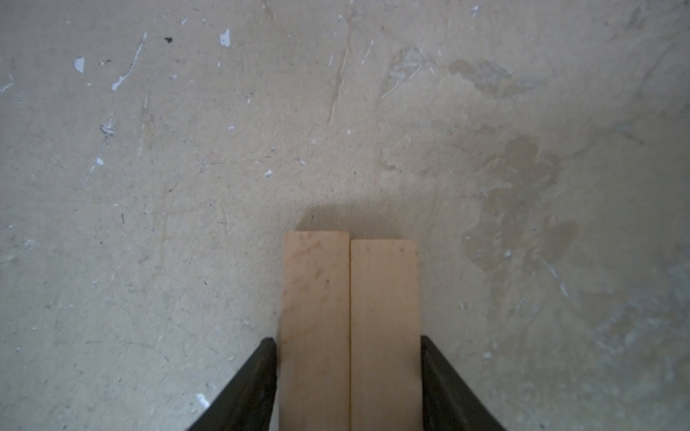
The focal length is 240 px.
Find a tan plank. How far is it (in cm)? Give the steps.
Pixel: (314, 320)
Opposite edges: (280, 331), (349, 331)
Span in pixels = 349 - 280 = 69 px
True span: about 2.4 cm
Distance from the camera = focal length * true span / span in pixels = 240 * 2.4 / 69 = 8.3 cm
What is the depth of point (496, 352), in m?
0.098
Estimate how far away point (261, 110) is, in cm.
11.2
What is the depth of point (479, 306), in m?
0.100
